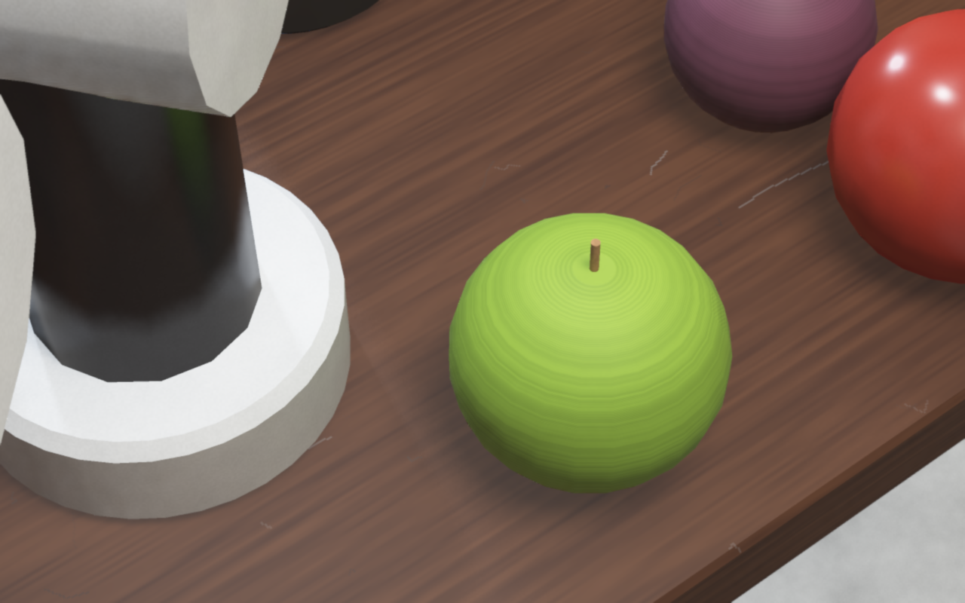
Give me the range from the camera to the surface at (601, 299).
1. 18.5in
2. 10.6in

1.

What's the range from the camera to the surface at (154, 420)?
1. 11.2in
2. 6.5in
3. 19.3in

3.

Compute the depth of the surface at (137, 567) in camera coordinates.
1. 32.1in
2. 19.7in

2.

